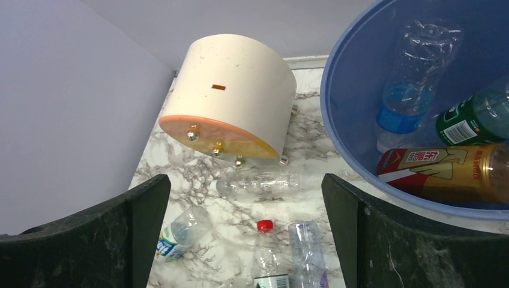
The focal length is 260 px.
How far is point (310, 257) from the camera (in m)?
0.472
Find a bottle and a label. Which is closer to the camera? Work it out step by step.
Bottle: pixel (310, 276), depth ≈ 45.2 cm
Label: pixel (461, 130), depth ≈ 31.0 cm
Comparison: 31.0 < 45.2
Closer to the camera: label
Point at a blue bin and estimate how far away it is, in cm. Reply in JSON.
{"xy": [361, 58], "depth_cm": 30.6}
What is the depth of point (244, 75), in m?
0.427
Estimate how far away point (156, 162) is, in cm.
81.6
